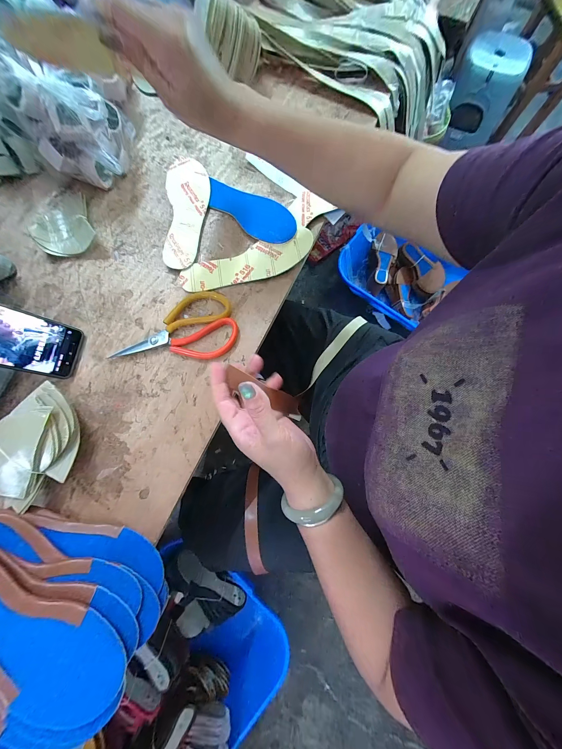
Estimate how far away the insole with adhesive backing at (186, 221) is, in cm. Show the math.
Edges: (188, 158), (183, 270)
Actual size ≈ 19.0 cm
Size in pixels = √((188 − 183)² + (270 − 158)²) = 112 px
Focal length ≈ 250 px
Depth = focal length × actual size / size in pixels = 250 × 19.0 / 112 = 42.4 cm
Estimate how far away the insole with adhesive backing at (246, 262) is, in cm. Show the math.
Edges: (182, 288), (314, 240)
Actual size ≈ 22.6 cm
Size in pixels = √((314 − 182)² + (288 − 240)²) = 140 px
Depth = focal length × actual size / size in pixels = 250 × 22.6 / 140 = 40.4 cm
